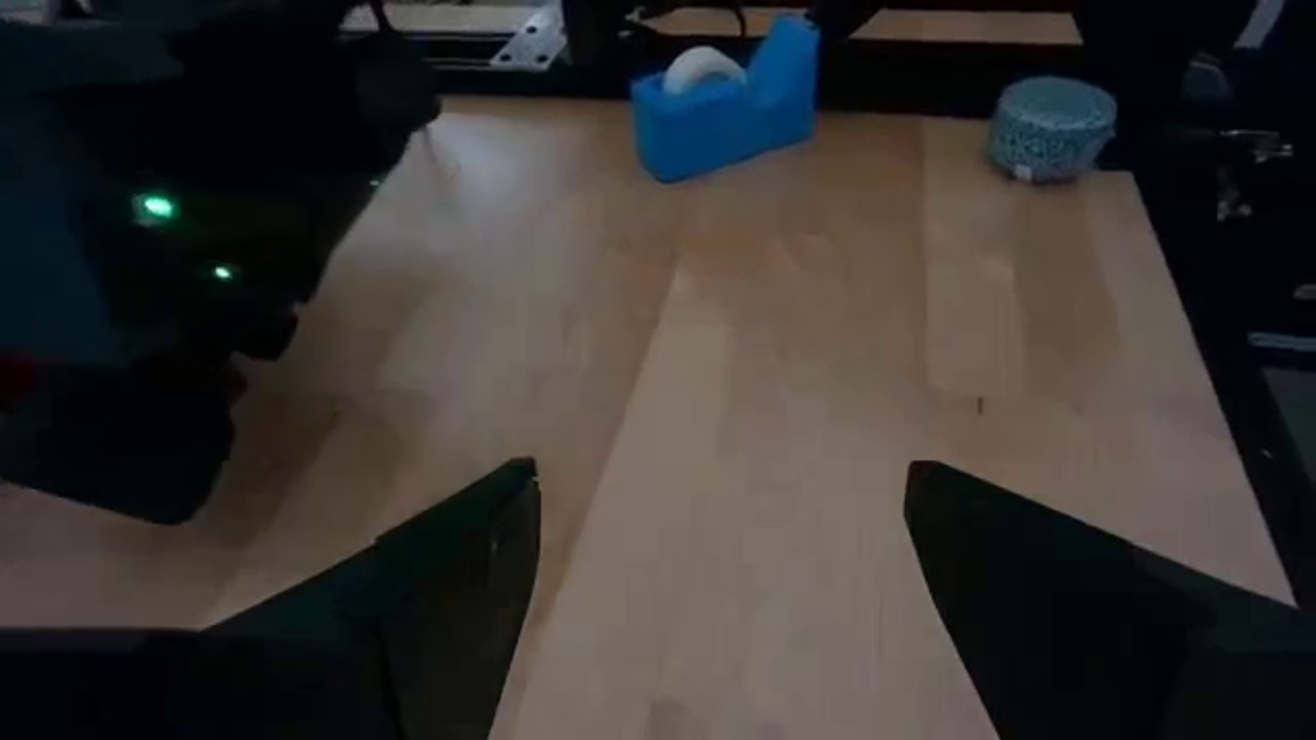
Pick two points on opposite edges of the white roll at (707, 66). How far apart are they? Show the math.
True size: about 4.5 cm
Edges: (664, 74), (735, 62)
Size in pixels = sqrt((735 - 664)^2 + (74 - 62)^2) = 72 px
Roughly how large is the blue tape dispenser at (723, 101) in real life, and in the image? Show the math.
True size: about 11.7 cm
Edges: (637, 130), (814, 71)
Size in pixels = sqrt((814 - 637)^2 + (130 - 71)^2) = 187 px
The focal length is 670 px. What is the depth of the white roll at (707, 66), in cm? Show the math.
Depth = focal length * true size / size in pixels = 670 * 4.5 / 72 = 41.9 cm
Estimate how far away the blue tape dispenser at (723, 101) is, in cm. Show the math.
Depth = focal length * true size / size in pixels = 670 * 11.7 / 187 = 41.9 cm
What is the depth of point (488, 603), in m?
0.082
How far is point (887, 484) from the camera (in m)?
0.267
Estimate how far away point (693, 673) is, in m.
0.224
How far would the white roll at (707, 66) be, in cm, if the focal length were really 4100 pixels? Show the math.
Depth = focal length * true size / size in pixels = 4100 * 4.5 / 72 = 256.2 cm
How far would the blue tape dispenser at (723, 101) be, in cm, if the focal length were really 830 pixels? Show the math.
Depth = focal length * true size / size in pixels = 830 * 11.7 / 187 = 51.9 cm
